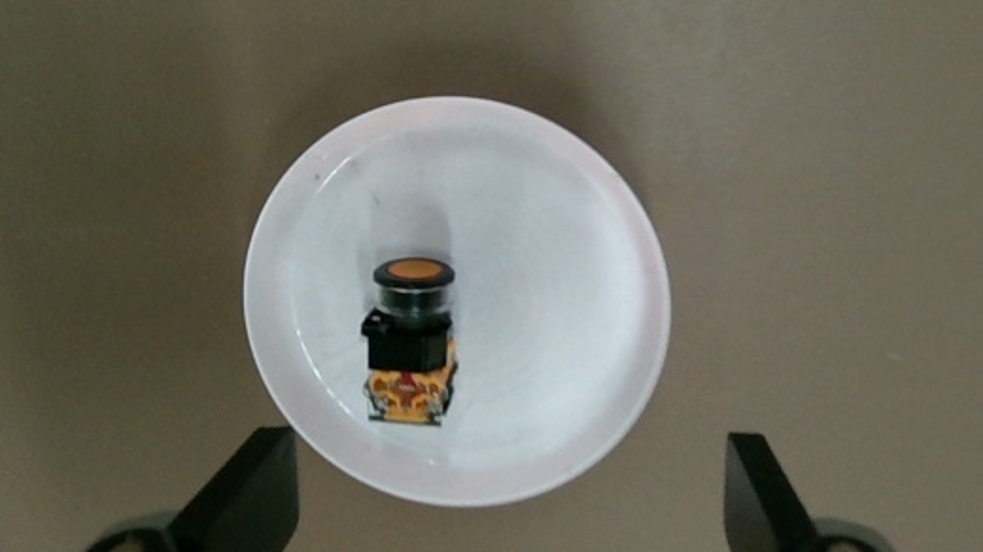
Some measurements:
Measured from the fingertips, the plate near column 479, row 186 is 167 millimeters away.
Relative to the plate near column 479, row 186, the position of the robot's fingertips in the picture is lower.
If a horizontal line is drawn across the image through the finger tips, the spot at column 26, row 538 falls below it.
